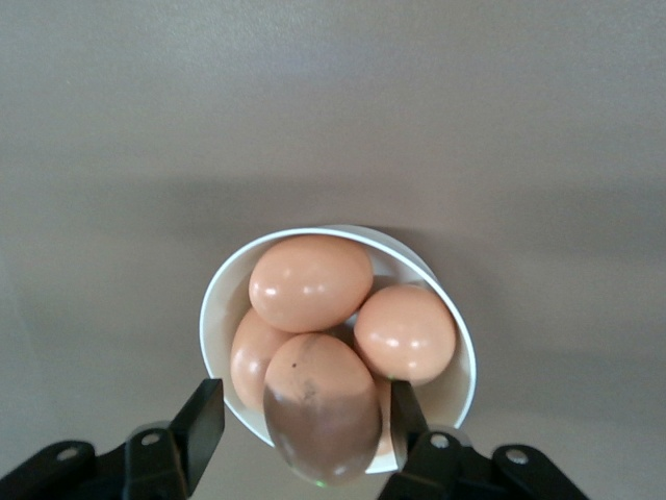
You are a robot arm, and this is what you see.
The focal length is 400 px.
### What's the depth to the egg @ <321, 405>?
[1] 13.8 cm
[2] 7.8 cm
1

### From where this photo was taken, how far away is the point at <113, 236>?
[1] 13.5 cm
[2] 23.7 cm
2

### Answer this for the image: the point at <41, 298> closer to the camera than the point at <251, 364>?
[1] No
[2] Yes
1

